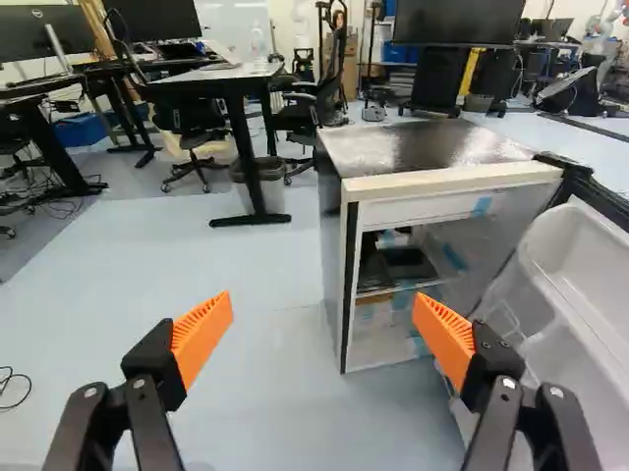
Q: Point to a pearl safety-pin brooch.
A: I can't tell, because I don't see any pearl safety-pin brooch.
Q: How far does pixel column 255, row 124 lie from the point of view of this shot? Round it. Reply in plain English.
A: Measured from the camera, pixel column 255, row 124 is 3.62 m away.
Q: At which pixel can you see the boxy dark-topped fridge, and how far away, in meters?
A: column 422, row 147, 0.53 m
